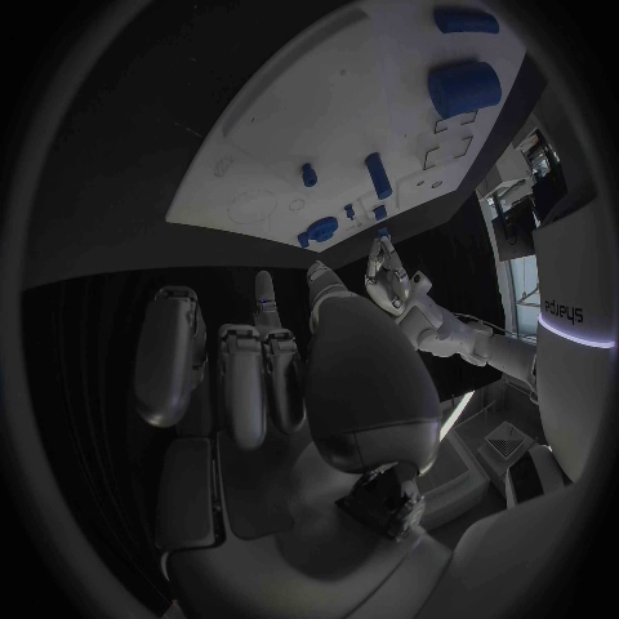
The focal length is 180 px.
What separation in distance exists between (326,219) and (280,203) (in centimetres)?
10.7

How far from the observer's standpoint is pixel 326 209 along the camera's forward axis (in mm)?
262

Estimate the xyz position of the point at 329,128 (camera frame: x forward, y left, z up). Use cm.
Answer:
(10.6, -1.9, 11.2)

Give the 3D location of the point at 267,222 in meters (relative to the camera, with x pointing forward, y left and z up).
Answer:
(0.238, 0.055, 0.101)

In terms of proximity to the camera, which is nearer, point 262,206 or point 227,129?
point 227,129

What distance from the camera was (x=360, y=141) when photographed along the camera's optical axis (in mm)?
124

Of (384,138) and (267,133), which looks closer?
(267,133)

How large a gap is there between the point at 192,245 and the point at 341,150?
221mm

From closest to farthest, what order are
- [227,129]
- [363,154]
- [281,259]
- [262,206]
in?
[227,129]
[363,154]
[262,206]
[281,259]

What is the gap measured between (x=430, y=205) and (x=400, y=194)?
7.62 inches

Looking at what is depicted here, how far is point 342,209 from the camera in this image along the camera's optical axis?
0.901 ft

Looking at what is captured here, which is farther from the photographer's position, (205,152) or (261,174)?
(261,174)

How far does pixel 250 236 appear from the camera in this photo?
265mm

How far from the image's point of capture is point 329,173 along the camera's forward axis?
0.16 m

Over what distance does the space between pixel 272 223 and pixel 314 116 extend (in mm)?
163

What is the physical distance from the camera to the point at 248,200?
17.7 cm

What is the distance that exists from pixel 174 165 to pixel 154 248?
0.12 metres

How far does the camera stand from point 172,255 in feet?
0.70

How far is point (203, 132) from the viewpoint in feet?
0.30

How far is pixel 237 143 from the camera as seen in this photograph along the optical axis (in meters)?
0.10

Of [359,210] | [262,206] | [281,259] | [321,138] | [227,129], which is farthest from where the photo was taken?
[281,259]

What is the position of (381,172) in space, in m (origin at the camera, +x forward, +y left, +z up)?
(0.142, -0.075, 0.108)

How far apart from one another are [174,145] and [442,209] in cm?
62.9
